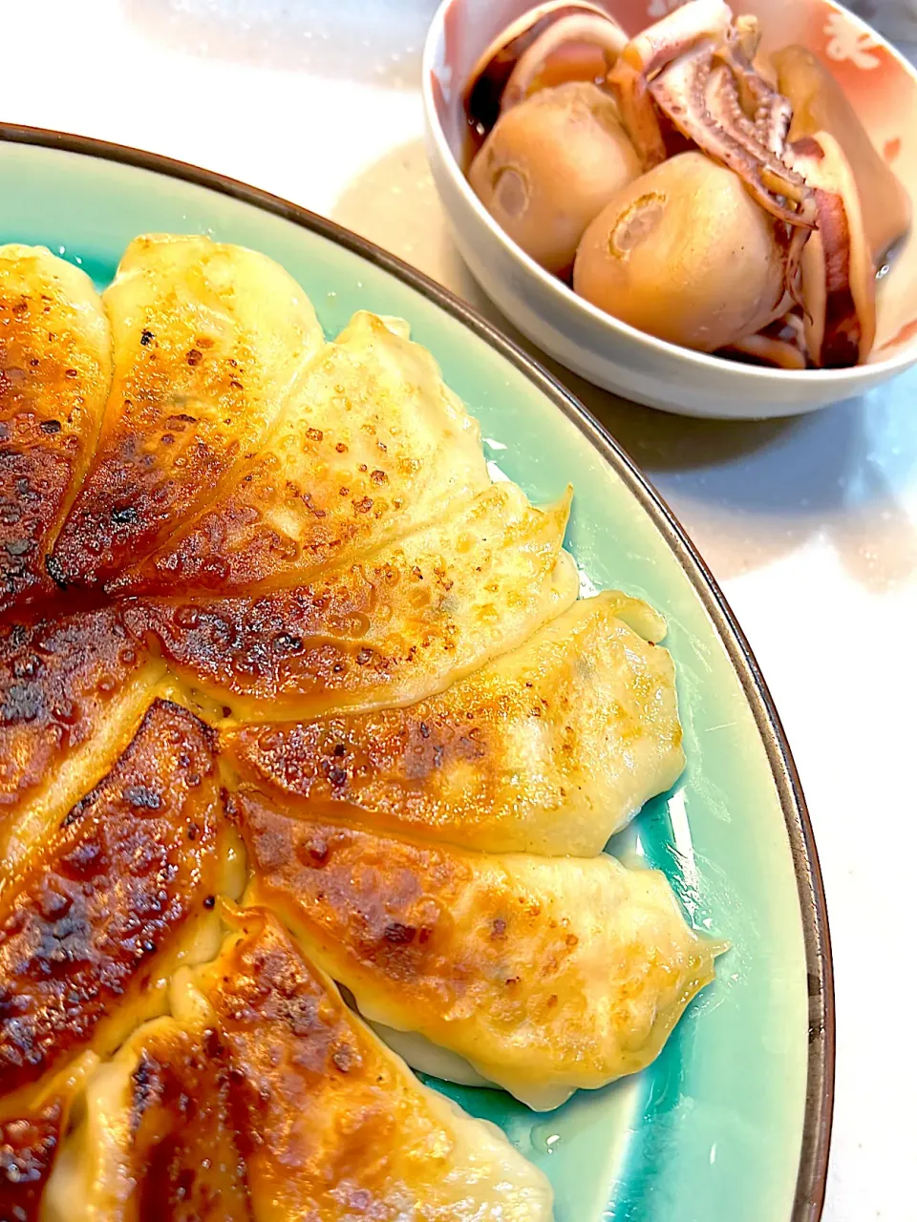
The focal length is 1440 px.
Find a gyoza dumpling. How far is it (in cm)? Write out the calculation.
Position in the image: (484, 946)
Endpoints: (249, 865), (679, 1016)
Apparent span = sqrt((679 - 249)**2 + (1016 - 865)**2) = 456 px
Actual span ~ 8.2 cm
Depth = focal length * actual span / apparent span = 1440 * 8.2 / 456 = 25.9 cm
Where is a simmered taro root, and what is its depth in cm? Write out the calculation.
Position in the image: (684, 256)
Endpoints: (586, 234), (781, 280)
Apparent span = sqrt((781 - 586)**2 + (280 - 234)**2) = 200 px
Actual span ~ 4.5 cm
Depth = focal length * actual span / apparent span = 1440 * 4.5 / 200 = 32.4 cm
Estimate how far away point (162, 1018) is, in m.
0.25
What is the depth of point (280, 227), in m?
0.33
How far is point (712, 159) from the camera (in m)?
0.33
